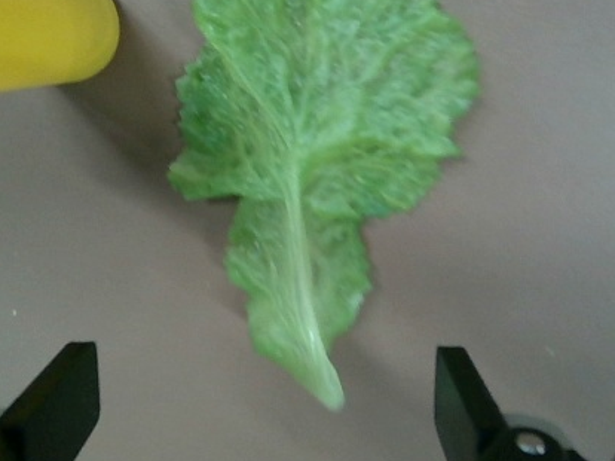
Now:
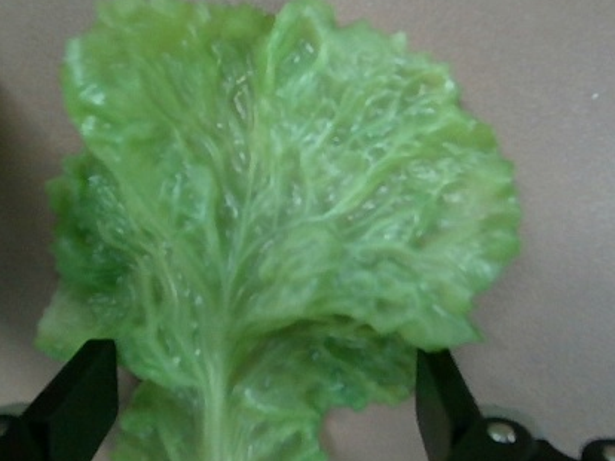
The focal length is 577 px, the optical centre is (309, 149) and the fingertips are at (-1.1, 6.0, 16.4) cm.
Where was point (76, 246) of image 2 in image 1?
[197, 121]
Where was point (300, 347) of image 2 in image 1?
[345, 175]
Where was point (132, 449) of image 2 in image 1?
[241, 247]
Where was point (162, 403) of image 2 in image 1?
[259, 212]
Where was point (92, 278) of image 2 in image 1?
[207, 142]
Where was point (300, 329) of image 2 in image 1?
[344, 160]
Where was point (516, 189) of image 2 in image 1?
[476, 56]
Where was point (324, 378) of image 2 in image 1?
[360, 196]
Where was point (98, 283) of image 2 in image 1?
[210, 146]
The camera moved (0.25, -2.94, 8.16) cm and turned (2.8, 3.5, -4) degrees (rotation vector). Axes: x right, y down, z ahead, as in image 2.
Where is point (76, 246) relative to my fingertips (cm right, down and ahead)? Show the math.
Match in image 1: (197, 121)
Lens distortion: small
Without the rotation = (197, 121) rotated by (-2.8, -3.5, 4) degrees = (161, 140)
Shift in y = 140 - 246 = -106 px
Pixels from centre = 140 - 149 = -9 px
Depth = (focal length * move down - pixels from centre * move ahead) / shift = (577 * (-2.94) - (-9) * 8.16) / (-106) = (-1696.38 - (-73.44)) / (-106) = -1622.94 / (-106) = 15.3 cm
Right of the camera = (x - centre x) * depth / focal length = (76 - 309) * 15.3 / 577 = -6.2 cm
Down from the camera = (y - centre y) * depth / focal length = (246 - 149) * 15.3 / 577 = 2.6 cm
Offset = (right, down, depth) - fingertips = (-6.2, 2.6, 15.3) - (-1.1, 6.0, 16.4) = (-5.1, -3.4, -1.1) cm
Is that point where the fingertips would close? no
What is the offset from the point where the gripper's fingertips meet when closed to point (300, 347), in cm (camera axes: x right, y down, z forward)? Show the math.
Match in image 1: (345, 175)
Lens distortion: small
Without the rotation = (345, 175) rotated by (-2.8, -3.5, 4) degrees = (307, 204)
Shift in y = 204 - 347 = -143 px
Pixels from centre = 204 - 149 = 55 px
Depth = (focal length * move down - pixels from centre * move ahead) / shift = (577 * (-2.94) - 55 * 8.16) / (-143) = (-1696.38 - 448.8) / (-143) = -2145.18 / (-143) = 15.0 cm
Right of the camera = (x - centre x) * depth / focal length = (300 - 309) * 15.0 / 577 = -0.2 cm
Down from the camera = (y - centre y) * depth / focal length = (347 - 149) * 15.0 / 577 = 5.1 cm
Offset = (right, down, depth) - fingertips = (-0.2, 5.1, 15.0) - (-1.1, 6.0, 16.4) = (0.9, -0.9, -1.4) cm
Is that point where the fingertips would close? yes
